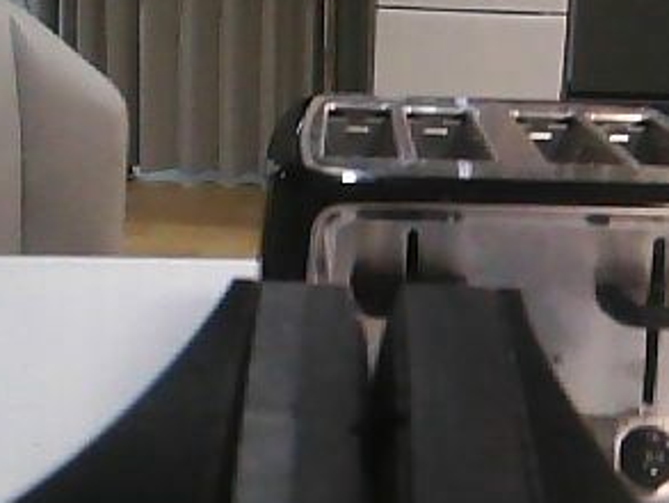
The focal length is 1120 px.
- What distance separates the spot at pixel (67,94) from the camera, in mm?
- Roughly 1666 millimetres.
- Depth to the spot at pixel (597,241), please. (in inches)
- About 20.6 inches.
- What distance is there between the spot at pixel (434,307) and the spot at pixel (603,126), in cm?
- They're about 59.7 centimetres apart.
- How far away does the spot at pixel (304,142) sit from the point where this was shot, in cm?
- Around 59.0 centimetres.
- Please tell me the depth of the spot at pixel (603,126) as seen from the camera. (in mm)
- I'd say 684 millimetres.
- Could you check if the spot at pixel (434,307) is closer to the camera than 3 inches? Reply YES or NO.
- NO
